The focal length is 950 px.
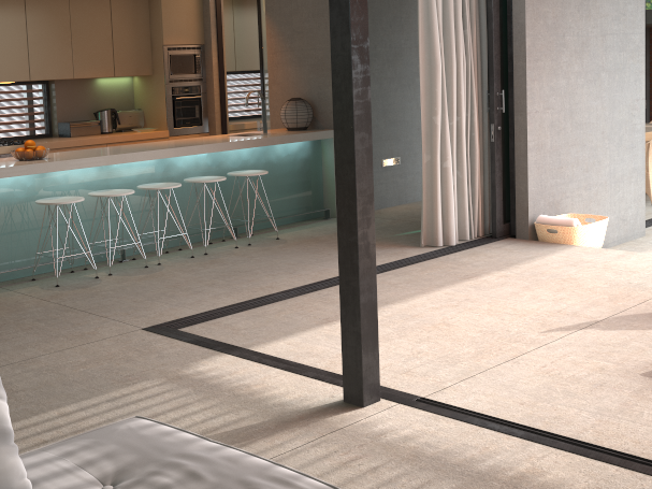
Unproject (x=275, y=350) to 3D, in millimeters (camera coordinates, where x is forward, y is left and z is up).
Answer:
(5358, 285, -591)

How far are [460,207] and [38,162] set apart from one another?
3544 millimetres

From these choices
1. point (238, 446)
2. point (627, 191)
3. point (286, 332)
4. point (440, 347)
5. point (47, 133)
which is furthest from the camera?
point (47, 133)

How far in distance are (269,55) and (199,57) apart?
3.54 ft

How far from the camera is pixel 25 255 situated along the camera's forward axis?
7.35 meters

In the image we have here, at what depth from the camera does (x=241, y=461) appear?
9.27ft

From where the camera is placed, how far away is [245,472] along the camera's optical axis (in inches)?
108

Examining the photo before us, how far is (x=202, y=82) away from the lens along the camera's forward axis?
35.7 ft

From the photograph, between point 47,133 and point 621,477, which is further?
point 47,133

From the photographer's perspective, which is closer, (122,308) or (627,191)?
(122,308)

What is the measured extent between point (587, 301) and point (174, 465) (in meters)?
4.04

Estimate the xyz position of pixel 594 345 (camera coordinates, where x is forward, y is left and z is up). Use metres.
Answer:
(5.32, -1.44, -0.54)

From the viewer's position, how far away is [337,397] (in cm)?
455

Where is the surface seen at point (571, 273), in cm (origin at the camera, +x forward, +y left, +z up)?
(704, -176, -20)

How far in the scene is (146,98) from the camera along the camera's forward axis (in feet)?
35.3

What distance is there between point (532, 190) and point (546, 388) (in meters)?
3.89

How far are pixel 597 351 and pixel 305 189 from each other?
190 inches

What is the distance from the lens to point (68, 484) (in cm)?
274

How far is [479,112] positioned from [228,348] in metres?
3.90

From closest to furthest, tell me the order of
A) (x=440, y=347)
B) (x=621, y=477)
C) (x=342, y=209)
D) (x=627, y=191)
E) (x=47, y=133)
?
(x=621, y=477), (x=342, y=209), (x=440, y=347), (x=627, y=191), (x=47, y=133)

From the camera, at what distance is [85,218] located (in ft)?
25.3

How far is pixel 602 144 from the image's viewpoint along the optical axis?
915 centimetres

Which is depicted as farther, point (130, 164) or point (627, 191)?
point (627, 191)
